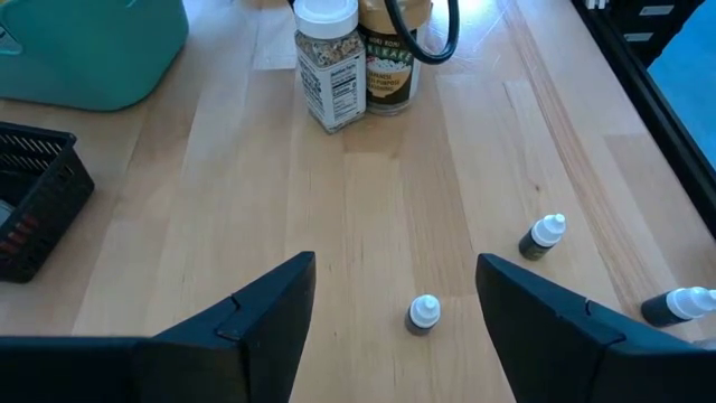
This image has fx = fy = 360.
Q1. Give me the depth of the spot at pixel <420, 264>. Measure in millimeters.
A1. Approximately 266 millimeters.

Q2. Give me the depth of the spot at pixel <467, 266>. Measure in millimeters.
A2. Approximately 265 millimeters.

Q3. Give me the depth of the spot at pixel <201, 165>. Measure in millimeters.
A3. Approximately 312 millimeters.

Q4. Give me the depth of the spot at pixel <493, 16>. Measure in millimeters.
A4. Approximately 421 millimeters.

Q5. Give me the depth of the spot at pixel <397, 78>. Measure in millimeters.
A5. Approximately 300 millimeters.

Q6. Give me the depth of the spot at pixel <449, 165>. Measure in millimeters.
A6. Approximately 311 millimeters.

